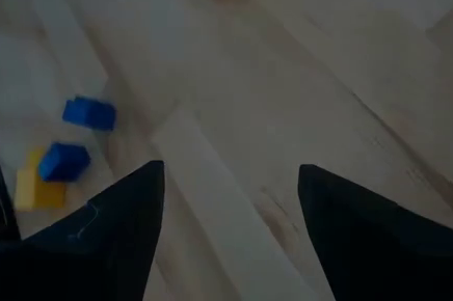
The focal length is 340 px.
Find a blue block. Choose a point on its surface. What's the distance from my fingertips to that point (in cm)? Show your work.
Where the fingertips would meet: pixel (237, 172), depth ≈ 10.9 cm
Blue block: pixel (65, 161), depth ≈ 29.2 cm
Ahead = object depth − fingertip depth = 29.2 − 10.9 = 18.3 cm
Right of the fingertips ≈ -13.1 cm
Down from the fingertips ≈ 2.1 cm
Total distance = √(ahead² + right² + down²) = √(18.3² + (-13.1)² + 2.1²) = 22.6 cm
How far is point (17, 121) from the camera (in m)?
0.40
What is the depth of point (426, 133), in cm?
17.3
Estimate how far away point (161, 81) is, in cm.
27.9
